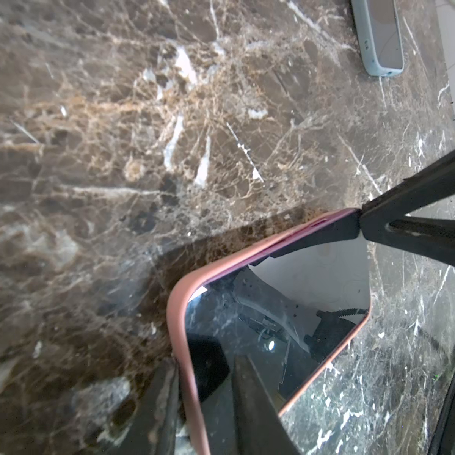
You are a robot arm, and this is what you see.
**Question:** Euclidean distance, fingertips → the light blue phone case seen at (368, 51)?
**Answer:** 26.7 centimeters

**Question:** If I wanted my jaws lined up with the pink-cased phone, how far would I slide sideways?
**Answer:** Right by 1.2 centimeters

